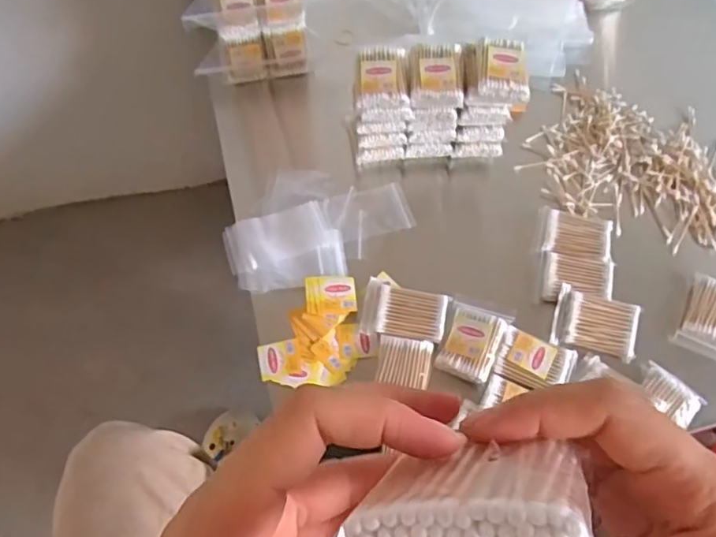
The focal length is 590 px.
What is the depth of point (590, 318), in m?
0.624
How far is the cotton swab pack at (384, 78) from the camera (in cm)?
65.6
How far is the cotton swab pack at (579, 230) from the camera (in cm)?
68.7
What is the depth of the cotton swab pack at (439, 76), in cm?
66.0
